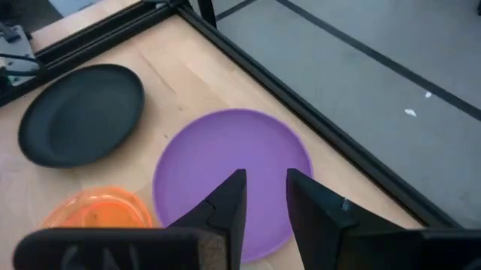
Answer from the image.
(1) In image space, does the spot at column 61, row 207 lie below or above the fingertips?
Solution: below
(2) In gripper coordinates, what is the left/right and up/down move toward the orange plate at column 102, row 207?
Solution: 7.8 inches left / 5.8 inches down
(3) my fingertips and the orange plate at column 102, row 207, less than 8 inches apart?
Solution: no
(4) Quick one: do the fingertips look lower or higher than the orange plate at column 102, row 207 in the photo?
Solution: higher
